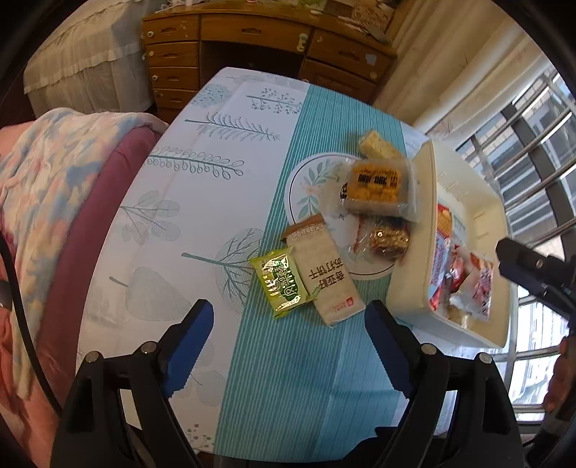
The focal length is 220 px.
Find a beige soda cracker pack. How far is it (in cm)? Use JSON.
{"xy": [324, 274], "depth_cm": 25.3}
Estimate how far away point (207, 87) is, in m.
0.346
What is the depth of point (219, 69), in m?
0.947
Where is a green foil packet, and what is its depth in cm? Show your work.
Position in the image: (283, 284)
Opposite edges: (269, 252), (295, 308)
Span in pixels = sqrt((295 - 269)**2 + (308 - 252)**2) = 62 px
True span ~ 6.7 cm
Distance = focal length * true span / span in pixels = 220 * 6.7 / 62 = 23.8 cm
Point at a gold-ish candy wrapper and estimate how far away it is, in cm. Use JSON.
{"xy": [389, 239], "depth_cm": 27.0}
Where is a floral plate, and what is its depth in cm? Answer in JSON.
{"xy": [306, 187], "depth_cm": 30.5}
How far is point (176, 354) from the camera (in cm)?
7.0
